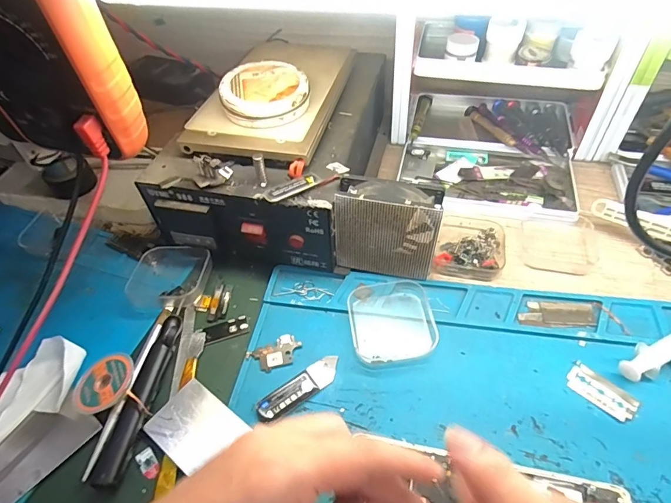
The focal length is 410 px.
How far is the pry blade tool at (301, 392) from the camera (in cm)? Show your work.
Edges: (257, 415), (337, 361)
Real span across the view ≈ 6.9 cm
Apparent span = √((337 − 257)² + (415 − 361)²) = 97 px
Depth = focal length × real span ÷ apparent span = 410 × 6.9 ÷ 97 = 29.2 cm
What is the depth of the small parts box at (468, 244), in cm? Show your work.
Edges: (433, 256), (505, 256)
Real span across the view ≈ 6.6 cm
Apparent span = 505 − 433 = 72 px
Depth = focal length × real span ÷ apparent span = 410 × 6.6 ÷ 72 = 37.6 cm
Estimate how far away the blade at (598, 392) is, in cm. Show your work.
Edges: (569, 371), (635, 415)
Real span across the view ≈ 5.5 cm
Apparent span = √((635 − 569)² + (415 − 371)²) = 79 px
Depth = focal length × real span ÷ apparent span = 410 × 5.5 ÷ 79 = 28.5 cm
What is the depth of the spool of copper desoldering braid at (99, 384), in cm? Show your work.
Edges: (78, 410), (131, 358)
Real span across the view ≈ 5.4 cm
Apparent span = √((131 − 78)² + (410 − 358)²) = 74 px
Depth = focal length × real span ÷ apparent span = 410 × 5.4 ÷ 74 = 29.9 cm
